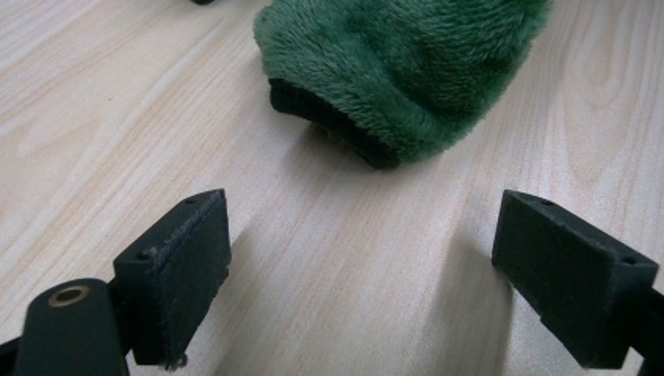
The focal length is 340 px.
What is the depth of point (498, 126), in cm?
12.7
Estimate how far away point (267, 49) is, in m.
0.09
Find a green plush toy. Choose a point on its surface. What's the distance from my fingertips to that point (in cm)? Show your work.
Where the fingertips would meet: at (361, 210), depth ≈ 11.4 cm
Green plush toy: at (390, 69), depth ≈ 8.7 cm
Ahead = object depth - fingertip depth = 8.7 - 11.4 = -2.7 cm
Right of the fingertips ≈ 0.5 cm
Down from the fingertips ≈ -3.8 cm
Straight-line distance = sqrt(ahead^2 + right^2 + down^2) = sqrt((-2.7)^2 + 0.5^2 + (-3.8)^2) = 4.7 cm
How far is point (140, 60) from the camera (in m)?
0.14
